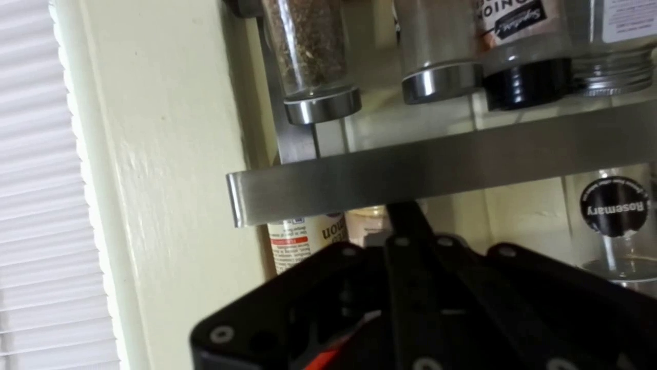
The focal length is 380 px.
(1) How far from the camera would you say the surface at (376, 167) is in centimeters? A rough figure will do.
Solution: 16 centimeters
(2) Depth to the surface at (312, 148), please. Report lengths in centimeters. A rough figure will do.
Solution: 24 centimeters
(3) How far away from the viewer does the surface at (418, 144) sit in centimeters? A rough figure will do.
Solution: 16 centimeters
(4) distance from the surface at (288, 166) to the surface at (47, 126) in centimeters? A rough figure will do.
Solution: 30 centimeters
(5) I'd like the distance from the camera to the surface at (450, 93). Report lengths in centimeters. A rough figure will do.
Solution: 21 centimeters
